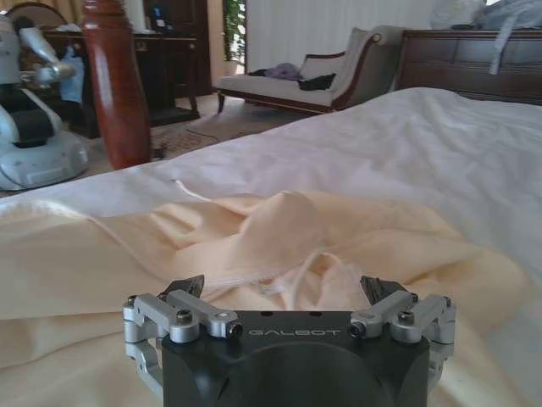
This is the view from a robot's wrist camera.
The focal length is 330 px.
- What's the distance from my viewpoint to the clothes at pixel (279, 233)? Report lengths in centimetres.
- 25.7 cm.
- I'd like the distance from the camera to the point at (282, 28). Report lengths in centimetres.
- 378.3 cm.
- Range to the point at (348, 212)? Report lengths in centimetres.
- 35.1 cm.
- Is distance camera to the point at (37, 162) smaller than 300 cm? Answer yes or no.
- Yes.
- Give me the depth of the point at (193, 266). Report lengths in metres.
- 0.287 m.
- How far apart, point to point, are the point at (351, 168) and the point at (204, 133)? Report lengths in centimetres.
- 272.0 cm.
